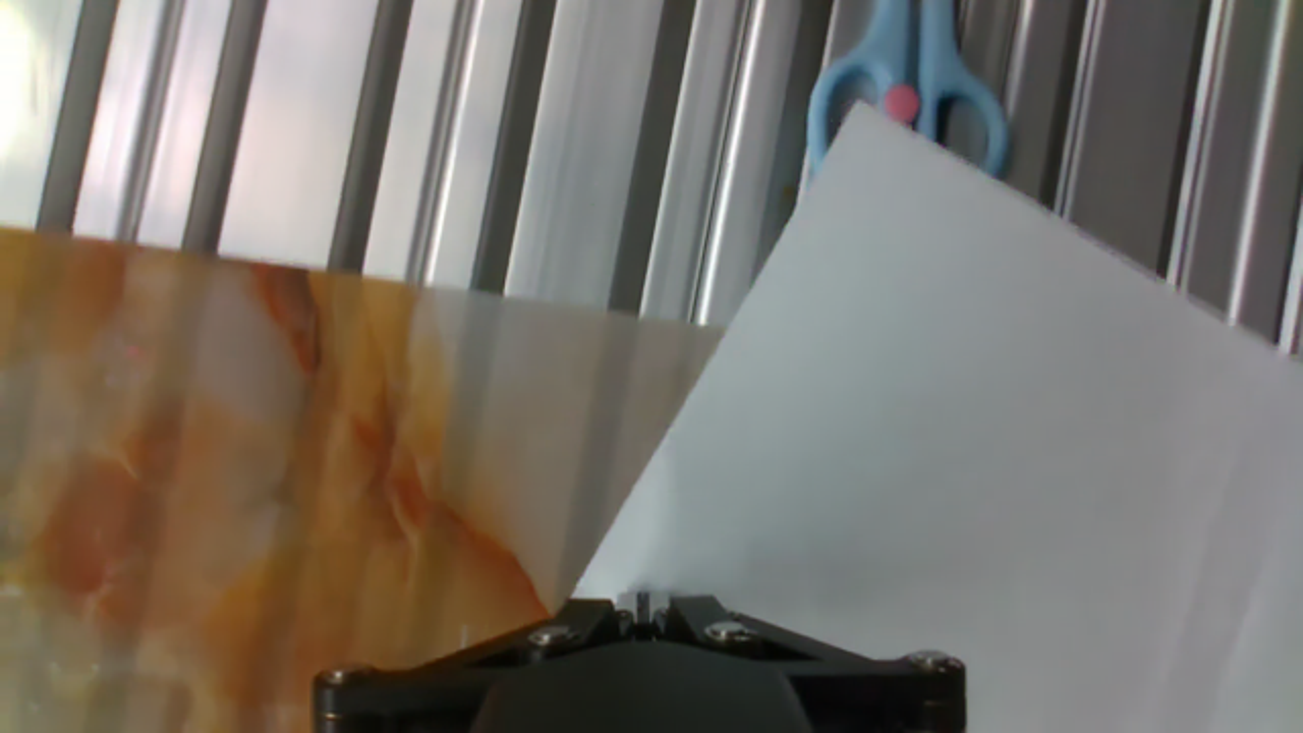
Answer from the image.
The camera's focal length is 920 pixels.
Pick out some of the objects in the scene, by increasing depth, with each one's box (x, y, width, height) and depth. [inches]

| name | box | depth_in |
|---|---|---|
| white paper sheet | [580, 110, 723, 623] | 10.0 |
| orange marbled sheet | [0, 232, 546, 501] | 10.0 |
| blue scissors | [808, 0, 202, 177] | 10.5 |

